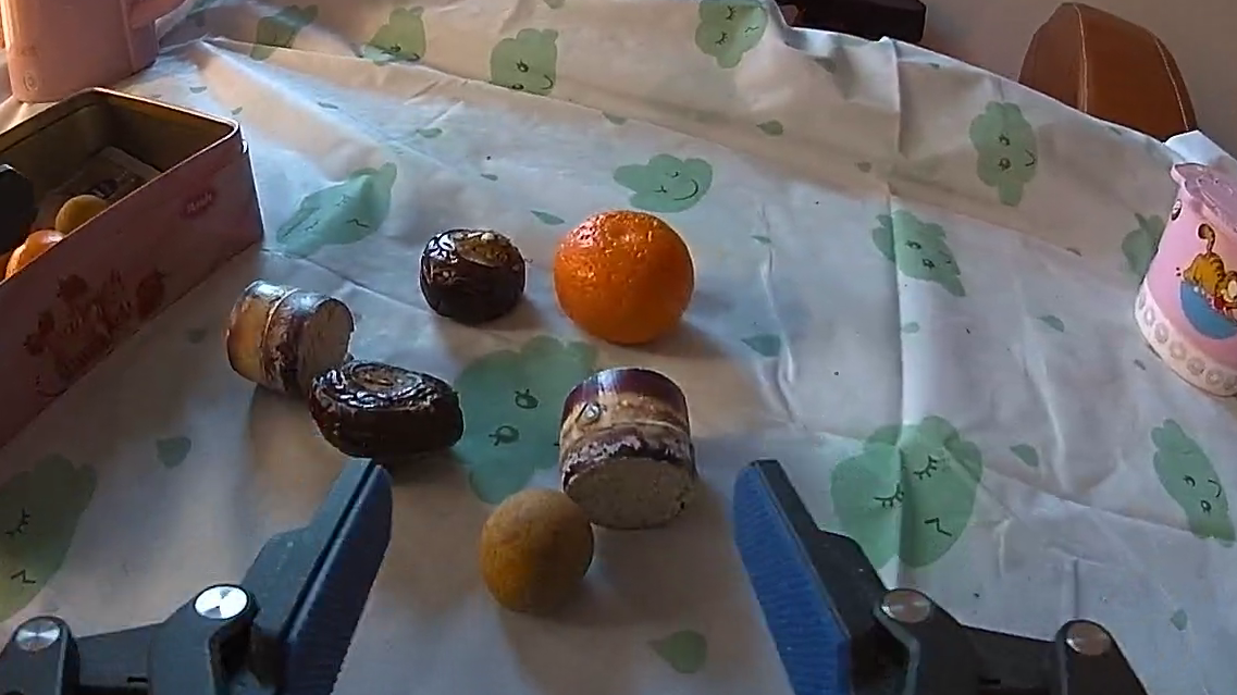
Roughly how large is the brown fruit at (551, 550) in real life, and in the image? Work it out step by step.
Actual size: about 2.5 cm
Endpoints: (480, 550), (592, 550)
Size in pixels = 592 - 480 = 112 px
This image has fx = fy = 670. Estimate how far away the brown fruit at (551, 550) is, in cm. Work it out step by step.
Distance = focal length * actual size / size in pixels = 670 * 2.5 / 112 = 15.0 cm
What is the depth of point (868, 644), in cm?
6.6
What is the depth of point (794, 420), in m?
0.194
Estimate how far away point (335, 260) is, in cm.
24.6
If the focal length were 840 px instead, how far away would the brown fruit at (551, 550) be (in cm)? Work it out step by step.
Distance = focal length * actual size / size in pixels = 840 * 2.5 / 112 = 18.8 cm
